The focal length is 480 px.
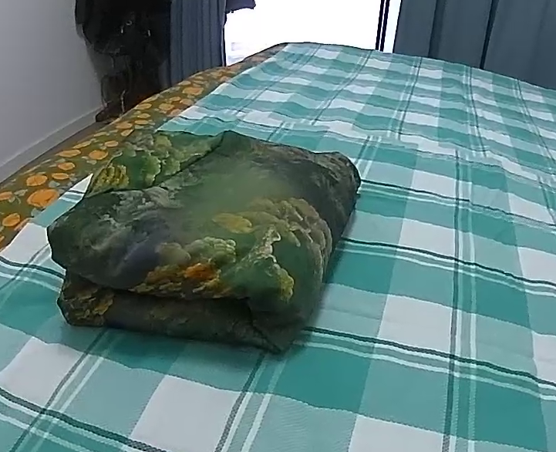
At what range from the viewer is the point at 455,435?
1.154 ft

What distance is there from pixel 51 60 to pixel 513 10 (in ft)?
7.67

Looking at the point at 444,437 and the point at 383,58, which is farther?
the point at 383,58

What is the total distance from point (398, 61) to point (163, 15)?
1.48 meters

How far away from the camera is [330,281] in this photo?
535mm

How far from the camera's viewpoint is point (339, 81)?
52.08 inches

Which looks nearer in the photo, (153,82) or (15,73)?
(15,73)

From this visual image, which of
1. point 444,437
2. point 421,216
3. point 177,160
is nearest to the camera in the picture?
point 444,437

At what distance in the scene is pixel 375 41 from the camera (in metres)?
2.77

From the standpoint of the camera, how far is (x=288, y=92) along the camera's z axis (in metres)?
1.22

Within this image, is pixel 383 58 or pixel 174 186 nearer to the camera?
pixel 174 186

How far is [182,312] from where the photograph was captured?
0.44m

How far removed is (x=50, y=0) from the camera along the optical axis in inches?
80.95

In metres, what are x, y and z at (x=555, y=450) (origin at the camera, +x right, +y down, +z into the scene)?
(0.240, 0.190, 0.331)

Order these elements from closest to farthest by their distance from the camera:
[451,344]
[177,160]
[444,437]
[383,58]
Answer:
1. [444,437]
2. [451,344]
3. [177,160]
4. [383,58]

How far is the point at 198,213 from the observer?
46.5cm

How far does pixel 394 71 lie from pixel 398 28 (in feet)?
3.68

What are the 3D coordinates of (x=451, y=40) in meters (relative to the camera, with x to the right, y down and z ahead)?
(0.860, -1.021, 2.287)

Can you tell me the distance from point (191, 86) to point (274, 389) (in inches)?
41.51

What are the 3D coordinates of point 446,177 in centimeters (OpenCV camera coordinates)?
(29.3, -9.4, 80.9)

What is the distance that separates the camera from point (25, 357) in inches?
16.59

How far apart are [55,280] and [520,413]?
1.738ft

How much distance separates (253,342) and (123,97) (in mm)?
2641
